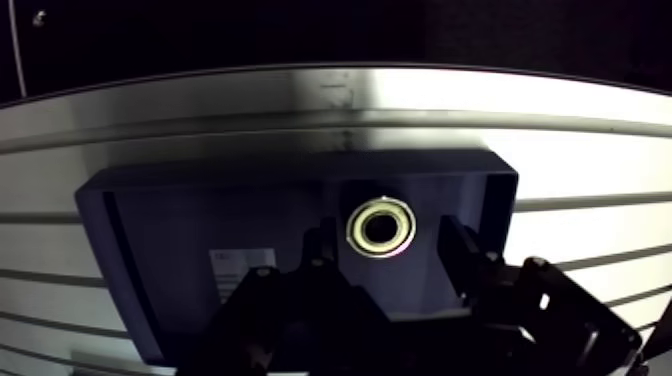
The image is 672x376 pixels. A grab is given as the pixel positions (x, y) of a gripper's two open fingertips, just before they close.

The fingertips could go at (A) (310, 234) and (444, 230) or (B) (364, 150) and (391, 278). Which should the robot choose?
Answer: A

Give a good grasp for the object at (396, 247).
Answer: [[326, 237], [428, 206]]

